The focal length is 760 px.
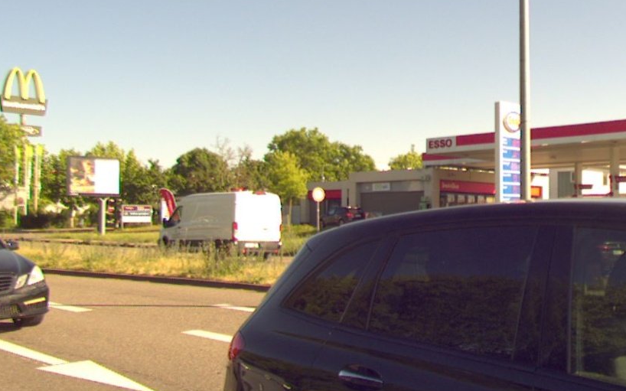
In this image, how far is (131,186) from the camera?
249 ft

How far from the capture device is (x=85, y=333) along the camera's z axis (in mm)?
10242

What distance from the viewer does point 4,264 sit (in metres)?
10.7

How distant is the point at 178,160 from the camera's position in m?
77.5

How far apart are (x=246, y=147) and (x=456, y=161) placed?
573 inches

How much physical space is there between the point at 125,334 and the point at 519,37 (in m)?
6.65

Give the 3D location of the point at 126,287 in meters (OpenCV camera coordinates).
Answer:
(-3.69, 1.84, 16.73)

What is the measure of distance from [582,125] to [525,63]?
29139mm

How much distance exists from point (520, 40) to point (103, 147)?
232 ft

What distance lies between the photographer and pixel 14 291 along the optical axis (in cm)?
1046

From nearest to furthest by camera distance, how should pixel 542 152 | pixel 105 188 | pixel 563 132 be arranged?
pixel 563 132
pixel 542 152
pixel 105 188

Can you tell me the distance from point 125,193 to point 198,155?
7457mm

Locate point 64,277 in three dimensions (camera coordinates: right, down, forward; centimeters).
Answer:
(-568, 188, 1953)

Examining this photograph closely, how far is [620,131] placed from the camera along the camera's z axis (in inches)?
1424

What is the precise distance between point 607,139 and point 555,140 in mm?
3179

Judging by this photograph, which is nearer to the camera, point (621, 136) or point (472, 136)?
point (621, 136)

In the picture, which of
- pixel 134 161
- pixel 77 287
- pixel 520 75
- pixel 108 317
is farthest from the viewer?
pixel 134 161

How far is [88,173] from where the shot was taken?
5987 centimetres

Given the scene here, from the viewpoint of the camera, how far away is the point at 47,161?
84986 millimetres

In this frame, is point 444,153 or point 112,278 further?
point 444,153

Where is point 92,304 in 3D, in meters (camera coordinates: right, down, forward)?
(-3.52, 1.75, 13.55)

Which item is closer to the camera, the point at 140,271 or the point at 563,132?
the point at 140,271

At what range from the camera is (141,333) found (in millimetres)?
9962
